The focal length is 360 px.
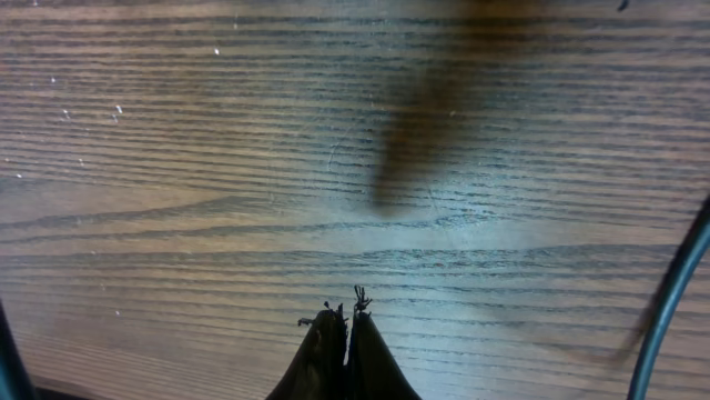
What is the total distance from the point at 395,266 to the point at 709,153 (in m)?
0.09

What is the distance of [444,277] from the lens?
0.12 metres

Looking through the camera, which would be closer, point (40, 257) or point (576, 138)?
point (576, 138)

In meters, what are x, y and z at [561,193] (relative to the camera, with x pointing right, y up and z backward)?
(0.055, 0.001, -0.094)

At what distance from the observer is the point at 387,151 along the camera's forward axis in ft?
0.33

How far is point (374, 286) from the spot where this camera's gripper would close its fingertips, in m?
0.04

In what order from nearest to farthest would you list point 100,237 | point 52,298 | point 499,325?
point 499,325 → point 100,237 → point 52,298

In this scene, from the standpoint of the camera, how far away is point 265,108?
0.10 m

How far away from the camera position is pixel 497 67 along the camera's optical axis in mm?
81

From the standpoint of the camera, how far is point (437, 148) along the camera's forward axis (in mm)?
95

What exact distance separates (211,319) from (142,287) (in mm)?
35

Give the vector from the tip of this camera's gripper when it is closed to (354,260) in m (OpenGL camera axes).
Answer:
(0.001, 0.013, -0.031)

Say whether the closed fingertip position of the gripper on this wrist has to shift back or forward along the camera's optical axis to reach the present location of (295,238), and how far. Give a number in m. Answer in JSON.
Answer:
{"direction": "forward", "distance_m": 0.031}

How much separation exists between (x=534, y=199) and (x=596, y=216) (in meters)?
0.02

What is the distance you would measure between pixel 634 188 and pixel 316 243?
0.09 meters

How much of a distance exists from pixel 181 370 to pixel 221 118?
6.75 inches

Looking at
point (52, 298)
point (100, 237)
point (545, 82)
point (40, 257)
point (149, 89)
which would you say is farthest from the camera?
point (52, 298)

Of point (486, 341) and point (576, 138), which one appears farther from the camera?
point (486, 341)

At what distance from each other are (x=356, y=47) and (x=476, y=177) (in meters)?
0.05

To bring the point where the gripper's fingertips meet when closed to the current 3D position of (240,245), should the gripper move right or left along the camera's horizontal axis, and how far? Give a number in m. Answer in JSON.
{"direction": "left", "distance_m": 0.042}

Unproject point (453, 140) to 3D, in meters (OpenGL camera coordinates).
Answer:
(0.026, 0.015, -0.093)

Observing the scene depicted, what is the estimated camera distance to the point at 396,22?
0.08m

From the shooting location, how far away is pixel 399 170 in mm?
102

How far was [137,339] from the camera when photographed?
0.20 m

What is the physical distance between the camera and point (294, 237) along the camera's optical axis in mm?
126

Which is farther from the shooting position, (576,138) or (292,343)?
(292,343)

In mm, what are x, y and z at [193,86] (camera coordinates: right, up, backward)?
(-45, 32, -101)
